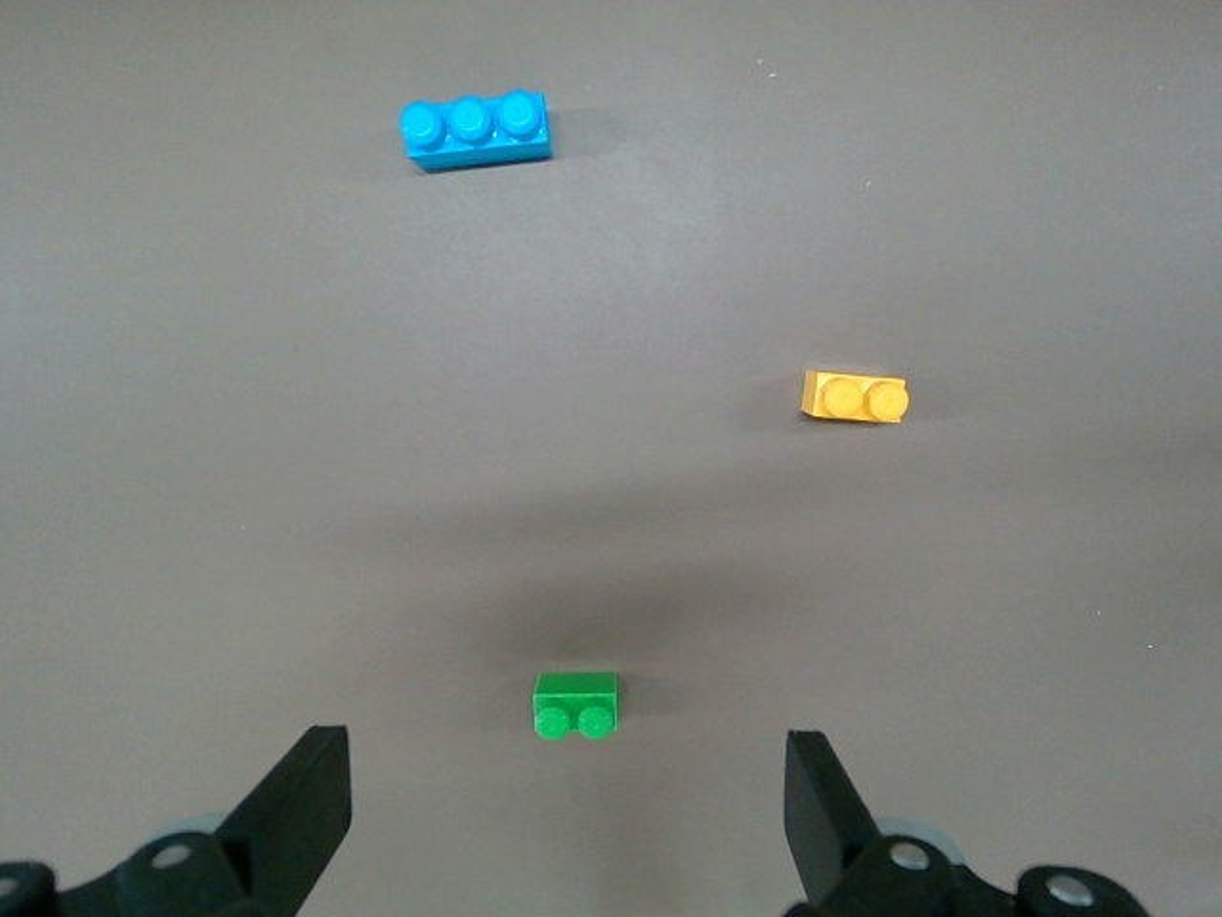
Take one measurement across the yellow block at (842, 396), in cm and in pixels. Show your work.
Physical size: about 7.1 cm
Opposite edges: (802, 393), (907, 402)
Apparent size = sqrt((907 - 802)^2 + (402 - 393)^2) = 105 px
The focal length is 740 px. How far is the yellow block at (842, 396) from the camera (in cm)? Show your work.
Distance from the camera = focal length * physical size / apparent size = 740 * 7.1 / 105 = 50.0 cm
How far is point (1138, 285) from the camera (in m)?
0.54
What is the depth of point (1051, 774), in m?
0.61
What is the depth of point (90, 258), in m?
0.53
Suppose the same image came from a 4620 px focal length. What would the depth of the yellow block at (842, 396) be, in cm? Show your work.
Distance from the camera = focal length * physical size / apparent size = 4620 * 7.1 / 105 = 312.4 cm
